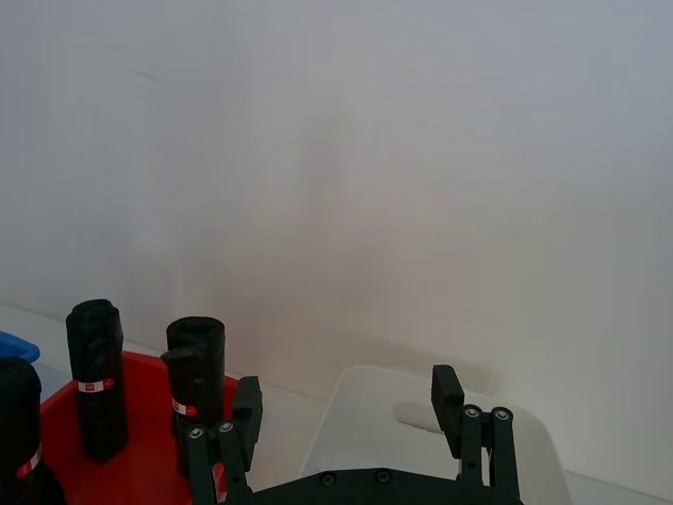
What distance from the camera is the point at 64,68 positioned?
46.3 cm

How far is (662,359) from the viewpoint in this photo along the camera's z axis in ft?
1.340

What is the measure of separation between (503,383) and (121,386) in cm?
39.3

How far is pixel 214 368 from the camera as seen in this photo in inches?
13.83

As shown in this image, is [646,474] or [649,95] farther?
[646,474]

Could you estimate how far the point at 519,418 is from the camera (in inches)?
15.32

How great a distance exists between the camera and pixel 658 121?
1.140ft

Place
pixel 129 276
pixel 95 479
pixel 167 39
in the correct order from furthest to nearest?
pixel 129 276
pixel 167 39
pixel 95 479

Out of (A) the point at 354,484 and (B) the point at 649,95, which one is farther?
(B) the point at 649,95

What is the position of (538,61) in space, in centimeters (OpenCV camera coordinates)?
(17.2, -16.3, 35.5)

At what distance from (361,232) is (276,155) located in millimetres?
121

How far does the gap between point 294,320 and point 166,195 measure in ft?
0.685

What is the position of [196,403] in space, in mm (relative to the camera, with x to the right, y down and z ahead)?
(-120, 129, 357)

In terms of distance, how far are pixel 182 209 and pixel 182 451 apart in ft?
0.849

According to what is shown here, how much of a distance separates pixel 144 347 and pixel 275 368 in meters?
0.192

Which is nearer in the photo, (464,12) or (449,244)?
(464,12)

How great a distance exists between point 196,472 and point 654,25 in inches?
16.99

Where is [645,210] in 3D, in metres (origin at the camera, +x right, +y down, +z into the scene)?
(0.276, -0.038, 0.371)

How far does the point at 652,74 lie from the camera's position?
0.337 m

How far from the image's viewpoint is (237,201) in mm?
468

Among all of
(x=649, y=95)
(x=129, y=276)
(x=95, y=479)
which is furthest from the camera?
(x=129, y=276)

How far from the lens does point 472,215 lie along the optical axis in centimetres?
41.1

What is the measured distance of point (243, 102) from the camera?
1.409 ft
